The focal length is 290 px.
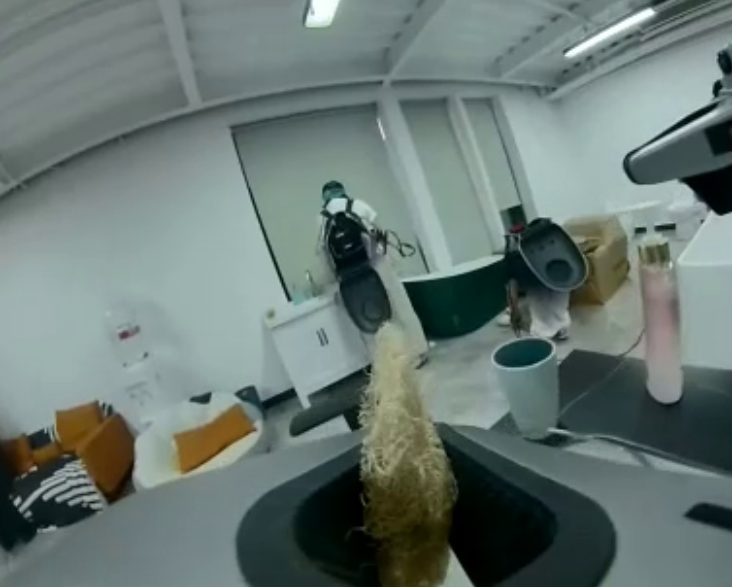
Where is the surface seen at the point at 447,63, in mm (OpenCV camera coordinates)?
(869, -2695, 2764)

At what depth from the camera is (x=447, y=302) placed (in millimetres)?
2545

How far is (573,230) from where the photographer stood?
7.733 feet

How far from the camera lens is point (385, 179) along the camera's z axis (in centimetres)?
308.7

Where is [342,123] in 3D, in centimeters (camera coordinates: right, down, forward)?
(-29.3, -182.5, 290.1)

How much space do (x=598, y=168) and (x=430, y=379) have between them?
430.9cm

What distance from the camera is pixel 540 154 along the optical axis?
3524 millimetres

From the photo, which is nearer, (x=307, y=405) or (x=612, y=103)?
(x=307, y=405)

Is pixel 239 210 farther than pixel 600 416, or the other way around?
pixel 239 210

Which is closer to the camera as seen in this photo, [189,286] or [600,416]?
[600,416]

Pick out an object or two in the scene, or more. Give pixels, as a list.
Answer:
- scrubber (404, 477)

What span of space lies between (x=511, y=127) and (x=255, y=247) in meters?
3.591

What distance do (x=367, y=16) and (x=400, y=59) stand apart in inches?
22.70

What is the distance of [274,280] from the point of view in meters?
2.629

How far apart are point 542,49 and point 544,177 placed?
1766 mm

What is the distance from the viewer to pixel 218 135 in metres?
2.414

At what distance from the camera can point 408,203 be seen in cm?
312.0

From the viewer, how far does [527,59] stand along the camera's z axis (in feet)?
8.284
